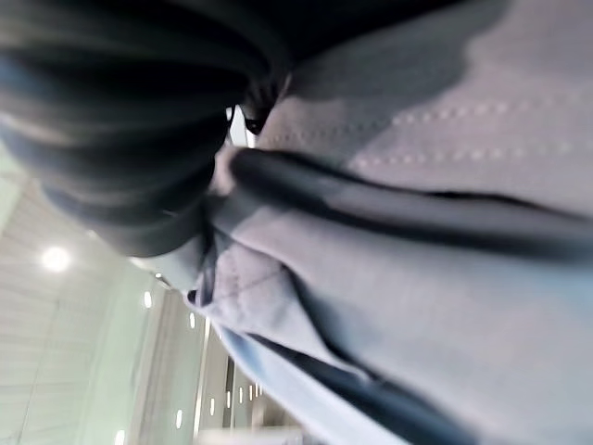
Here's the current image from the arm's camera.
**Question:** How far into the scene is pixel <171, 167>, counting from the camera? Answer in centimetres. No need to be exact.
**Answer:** approx. 7 centimetres

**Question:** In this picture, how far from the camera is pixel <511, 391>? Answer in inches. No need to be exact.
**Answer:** approx. 4 inches

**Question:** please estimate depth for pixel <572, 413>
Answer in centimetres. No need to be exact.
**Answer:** approx. 8 centimetres

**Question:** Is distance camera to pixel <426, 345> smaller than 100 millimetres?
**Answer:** yes

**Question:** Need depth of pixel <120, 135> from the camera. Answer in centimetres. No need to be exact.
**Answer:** approx. 6 centimetres

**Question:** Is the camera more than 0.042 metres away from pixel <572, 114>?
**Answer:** yes

